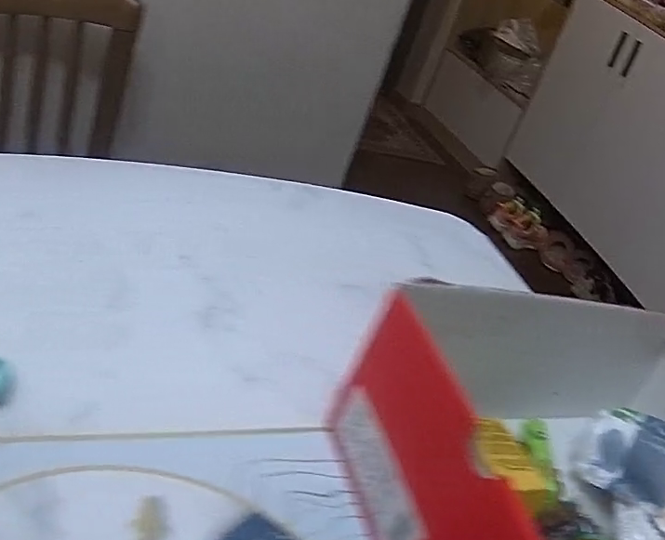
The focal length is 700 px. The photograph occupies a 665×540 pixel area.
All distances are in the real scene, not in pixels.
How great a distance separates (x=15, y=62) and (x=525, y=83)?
217.1 centimetres

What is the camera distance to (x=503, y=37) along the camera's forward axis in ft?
9.29

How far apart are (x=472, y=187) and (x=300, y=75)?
151.5 cm

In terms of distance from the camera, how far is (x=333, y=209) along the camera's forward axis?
640mm

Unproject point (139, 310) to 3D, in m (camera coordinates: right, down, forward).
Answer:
(-0.126, 0.025, 0.440)

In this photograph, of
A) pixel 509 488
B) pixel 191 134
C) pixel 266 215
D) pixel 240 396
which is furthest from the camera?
pixel 191 134

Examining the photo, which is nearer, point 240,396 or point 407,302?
point 407,302

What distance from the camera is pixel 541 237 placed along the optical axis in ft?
8.32

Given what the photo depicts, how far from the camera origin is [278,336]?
1.537 ft

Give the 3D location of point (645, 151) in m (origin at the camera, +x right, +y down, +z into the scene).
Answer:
(1.069, -0.436, 2.170)

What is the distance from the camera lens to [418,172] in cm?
278.5

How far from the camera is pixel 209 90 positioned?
129.9cm

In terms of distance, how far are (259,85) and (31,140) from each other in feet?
1.49

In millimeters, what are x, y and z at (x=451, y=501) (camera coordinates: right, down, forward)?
(57, 103, 304)

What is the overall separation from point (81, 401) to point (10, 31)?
0.86 metres

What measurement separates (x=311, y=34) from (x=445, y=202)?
1429 millimetres

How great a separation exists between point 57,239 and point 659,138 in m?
2.15

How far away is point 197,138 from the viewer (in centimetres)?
135.5

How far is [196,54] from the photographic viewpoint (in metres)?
1.24

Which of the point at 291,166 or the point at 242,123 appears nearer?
the point at 242,123

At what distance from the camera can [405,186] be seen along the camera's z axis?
2633mm

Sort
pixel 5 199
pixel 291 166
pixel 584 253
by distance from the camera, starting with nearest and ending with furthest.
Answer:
pixel 5 199, pixel 291 166, pixel 584 253
